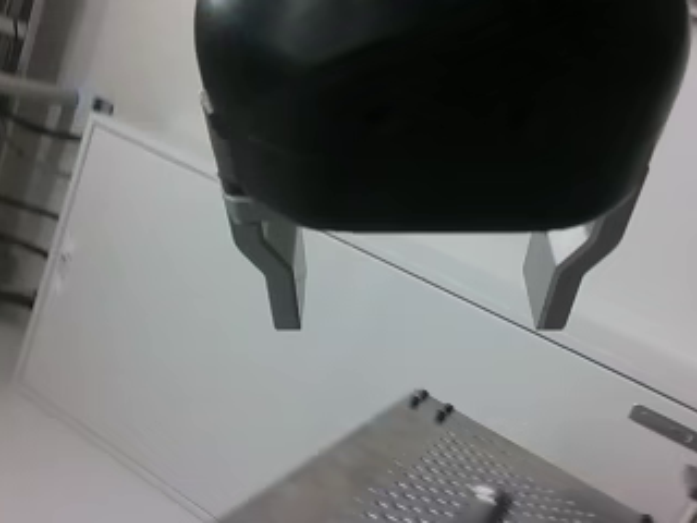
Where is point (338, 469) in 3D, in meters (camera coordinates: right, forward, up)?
(-0.007, 0.486, -0.154)

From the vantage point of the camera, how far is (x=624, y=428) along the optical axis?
41.34 inches

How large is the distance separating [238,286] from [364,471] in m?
0.88

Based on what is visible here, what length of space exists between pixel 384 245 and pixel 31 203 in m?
1.12

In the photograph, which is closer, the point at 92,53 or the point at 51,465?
the point at 51,465

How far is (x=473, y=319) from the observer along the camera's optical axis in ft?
3.76

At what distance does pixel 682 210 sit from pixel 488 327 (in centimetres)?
44.8

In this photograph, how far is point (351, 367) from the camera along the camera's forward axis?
1.25m

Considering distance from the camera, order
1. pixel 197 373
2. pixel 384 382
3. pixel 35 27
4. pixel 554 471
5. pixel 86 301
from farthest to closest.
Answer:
1. pixel 35 27
2. pixel 86 301
3. pixel 197 373
4. pixel 384 382
5. pixel 554 471

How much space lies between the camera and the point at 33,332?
1.59 meters

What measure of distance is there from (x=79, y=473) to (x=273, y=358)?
1.639ft

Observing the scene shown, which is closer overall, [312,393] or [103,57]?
[312,393]

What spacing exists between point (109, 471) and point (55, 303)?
40.5cm

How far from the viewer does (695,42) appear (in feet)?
3.97

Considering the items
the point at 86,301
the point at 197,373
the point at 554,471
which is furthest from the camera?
the point at 86,301

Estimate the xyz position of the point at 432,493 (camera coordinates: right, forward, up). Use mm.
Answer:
(65, 505, -179)

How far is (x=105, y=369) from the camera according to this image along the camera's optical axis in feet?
4.93

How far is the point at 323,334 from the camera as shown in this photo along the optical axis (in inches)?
49.97

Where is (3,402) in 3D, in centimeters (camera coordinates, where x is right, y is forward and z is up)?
(-79.7, 155.2, -32.5)

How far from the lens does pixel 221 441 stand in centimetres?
138.3

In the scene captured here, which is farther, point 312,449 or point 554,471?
point 312,449

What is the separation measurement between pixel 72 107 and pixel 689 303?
5.201 ft

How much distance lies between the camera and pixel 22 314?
6.223 ft
